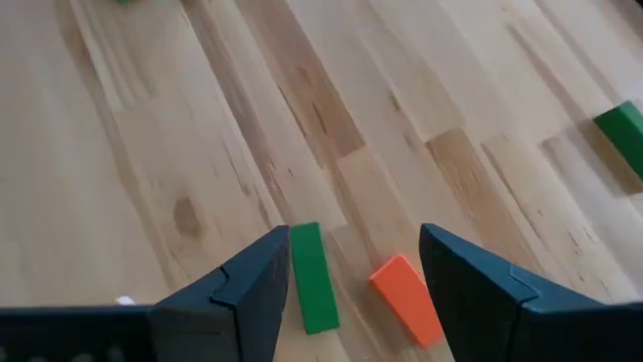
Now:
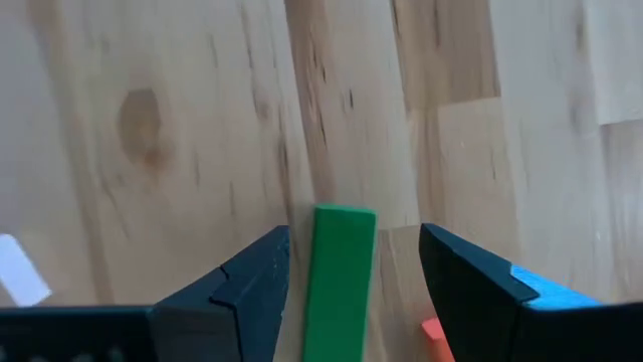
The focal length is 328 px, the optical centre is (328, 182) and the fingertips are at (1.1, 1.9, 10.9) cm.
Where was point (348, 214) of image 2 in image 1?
[304, 226]
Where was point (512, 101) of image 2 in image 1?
[373, 144]
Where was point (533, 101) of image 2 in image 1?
[384, 141]
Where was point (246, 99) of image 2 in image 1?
[237, 187]
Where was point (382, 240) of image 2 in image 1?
[329, 237]
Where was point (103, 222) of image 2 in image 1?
[175, 274]
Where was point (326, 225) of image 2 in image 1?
[294, 235]
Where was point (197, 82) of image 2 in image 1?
[210, 186]
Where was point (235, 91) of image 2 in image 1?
[230, 185]
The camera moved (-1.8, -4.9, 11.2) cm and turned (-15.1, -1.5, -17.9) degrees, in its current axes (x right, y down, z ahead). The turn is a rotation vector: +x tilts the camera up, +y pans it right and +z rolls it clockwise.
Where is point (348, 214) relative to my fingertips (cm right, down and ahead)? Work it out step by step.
Match in image 1: (304, 226)
Lens distortion: small
Corrected for the turn = (304, 226) rotated by (15.1, 1.5, 17.9) degrees = (314, 132)
Shift in y = 132 − 214 = -82 px
Pixels from centre = 132 − 182 = -50 px
Depth = (focal length × move down − pixels from centre × move ahead) / shift = (328 × (-4.9) − (-50) × 11.2) / (-82) = (-1607.2 − (-560)) / (-82) = -1047.2 / (-82) = 12.8 cm
Right of the camera = (x − centre x) × depth / focal length = (348 − 328) × 12.8 / 328 = 0.8 cm
Down from the camera = (y − centre y) × depth / focal length = (214 − 182) × 12.8 / 328 = 1.2 cm
Offset = (right, down, depth) − fingertips = (0.8, 1.2, 12.8) − (1.1, 1.9, 10.9) = (-0.3, -0.7, 1.9) cm
Is that point where the fingertips would close? no
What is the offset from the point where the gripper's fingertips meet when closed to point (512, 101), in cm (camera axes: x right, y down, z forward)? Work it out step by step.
Match in image 1: (373, 144)
Lens distortion: small
Corrected for the turn = (373, 144) rotated by (15.1, 1.5, 17.9) degrees = (409, 71)
Shift in x = 409 − 512 = -103 px
Pixels from centre = 409 − 328 = 81 px
Depth = (focal length × move right − pixels from centre × move ahead) / shift = (328 × (-1.8) − 81 × 11.2) / (-103) = (-590.4 − 907.2) / (-103) = -1497.6 / (-103) = 14.5 cm
Right of the camera = (x − centre x) × depth / focal length = (512 − 328) × 14.5 / 328 = 8.1 cm
Down from the camera = (y − centre y) × depth / focal length = (101 − 182) × 14.5 / 328 = -3.6 cm
Offset = (right, down, depth) − fingertips = (8.1, -3.6, 14.5) − (1.1, 1.9, 10.9) = (7.0, -5.5, 3.6) cm
Is that point where the fingertips would close? no
